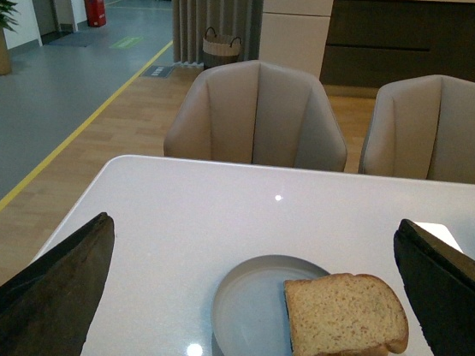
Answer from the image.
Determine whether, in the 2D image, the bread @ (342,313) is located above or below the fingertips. below
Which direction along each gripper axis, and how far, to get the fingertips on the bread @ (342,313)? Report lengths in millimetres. right: 141 millimetres, then down: 308 millimetres, then forward: 187 millimetres
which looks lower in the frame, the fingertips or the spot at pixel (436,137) the fingertips
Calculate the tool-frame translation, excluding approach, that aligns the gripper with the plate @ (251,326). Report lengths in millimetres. right: 30 millimetres, then down: 345 millimetres
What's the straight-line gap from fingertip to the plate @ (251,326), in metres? 0.397 metres
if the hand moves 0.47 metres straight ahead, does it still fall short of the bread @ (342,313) no
